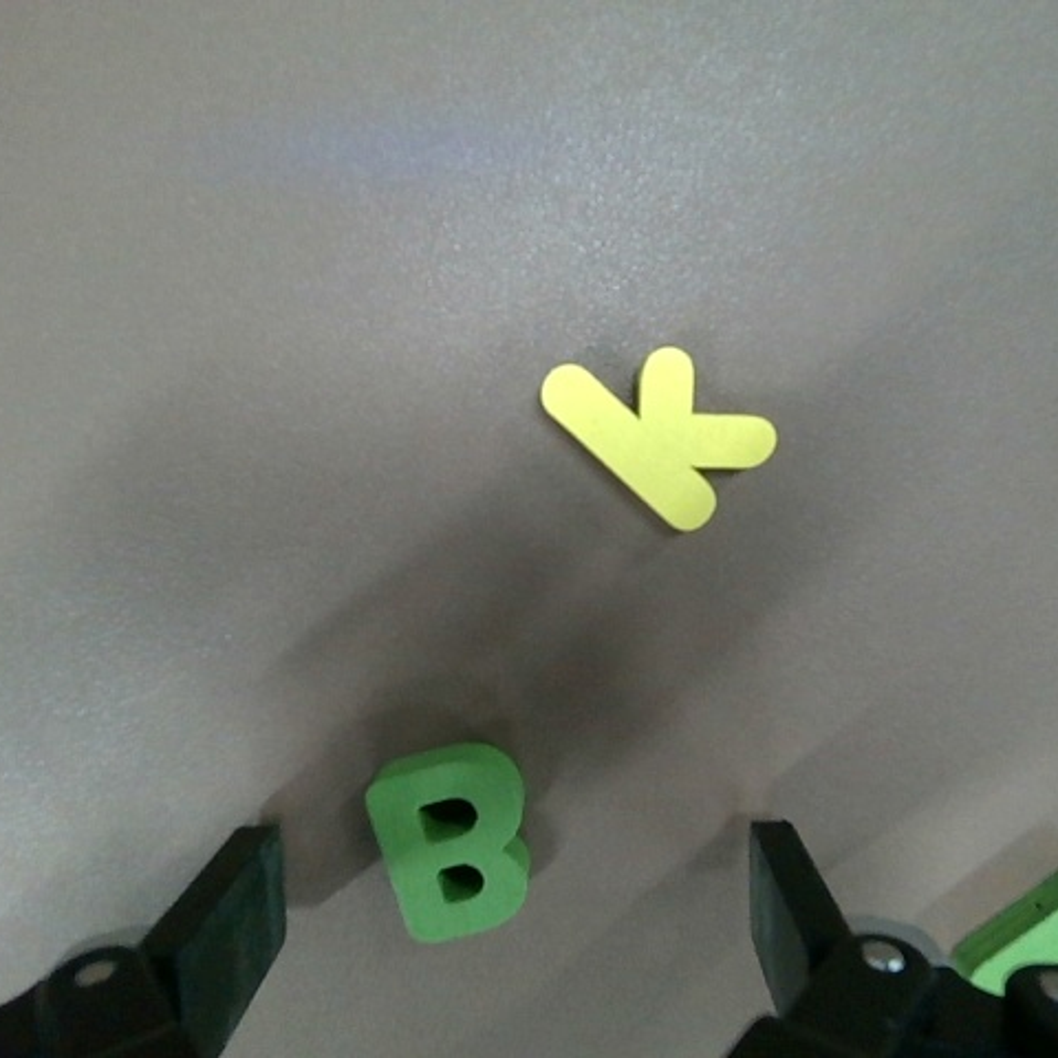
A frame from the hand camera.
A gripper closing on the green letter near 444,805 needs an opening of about 23mm.
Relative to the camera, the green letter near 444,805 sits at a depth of 145mm.
